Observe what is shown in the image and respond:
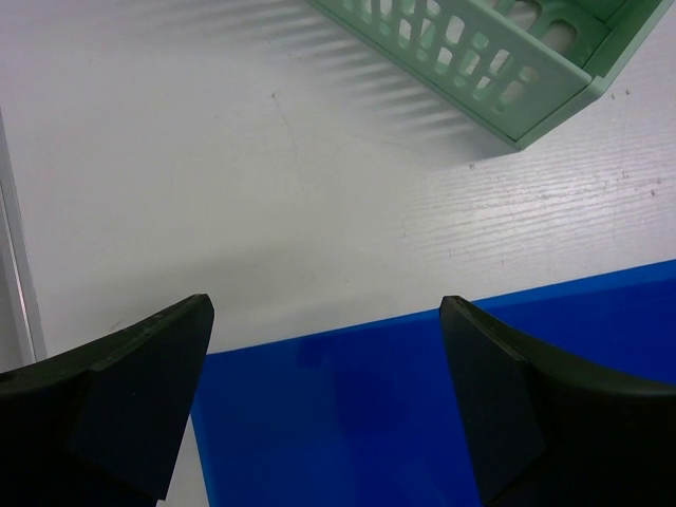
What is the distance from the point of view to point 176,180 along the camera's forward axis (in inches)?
9.82

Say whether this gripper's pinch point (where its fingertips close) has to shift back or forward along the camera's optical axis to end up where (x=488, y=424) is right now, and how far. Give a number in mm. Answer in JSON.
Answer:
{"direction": "back", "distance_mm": 47}

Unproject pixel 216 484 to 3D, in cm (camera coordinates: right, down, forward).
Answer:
(-7.6, 13.7, 24.8)

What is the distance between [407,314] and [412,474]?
3.68 inches

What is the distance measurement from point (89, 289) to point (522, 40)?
0.268 m

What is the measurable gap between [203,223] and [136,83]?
0.315ft

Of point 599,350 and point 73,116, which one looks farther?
point 73,116

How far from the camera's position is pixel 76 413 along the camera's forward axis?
0.075 meters

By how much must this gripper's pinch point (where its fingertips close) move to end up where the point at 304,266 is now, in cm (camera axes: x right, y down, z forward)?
(-1.5, -1.2, 9.4)

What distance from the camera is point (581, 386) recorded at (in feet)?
0.216

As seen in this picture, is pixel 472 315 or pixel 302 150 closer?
pixel 472 315

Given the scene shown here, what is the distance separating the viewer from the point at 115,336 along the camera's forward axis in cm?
10.2

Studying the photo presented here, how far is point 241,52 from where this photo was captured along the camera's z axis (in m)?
0.244

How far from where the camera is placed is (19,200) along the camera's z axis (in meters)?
0.260

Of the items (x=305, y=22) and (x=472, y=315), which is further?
(x=305, y=22)

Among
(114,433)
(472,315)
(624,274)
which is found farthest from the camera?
(624,274)

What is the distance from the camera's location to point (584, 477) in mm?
65

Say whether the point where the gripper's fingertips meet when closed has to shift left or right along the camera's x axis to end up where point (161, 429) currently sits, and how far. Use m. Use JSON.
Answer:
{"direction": "left", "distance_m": 0.042}

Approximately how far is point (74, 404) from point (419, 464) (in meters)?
0.209

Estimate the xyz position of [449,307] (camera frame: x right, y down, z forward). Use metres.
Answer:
(0.037, 0.017, 0.140)

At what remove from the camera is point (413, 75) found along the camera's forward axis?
234mm

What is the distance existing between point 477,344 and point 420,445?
15.3 cm

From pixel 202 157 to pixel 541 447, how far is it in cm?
23.1

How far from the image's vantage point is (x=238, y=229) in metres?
0.246

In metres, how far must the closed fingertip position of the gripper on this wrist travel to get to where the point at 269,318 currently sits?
0.104

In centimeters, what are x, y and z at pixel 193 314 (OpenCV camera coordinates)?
(-4.7, 1.8, 13.2)

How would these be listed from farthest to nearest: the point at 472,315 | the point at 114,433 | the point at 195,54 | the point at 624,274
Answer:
1. the point at 195,54
2. the point at 624,274
3. the point at 472,315
4. the point at 114,433
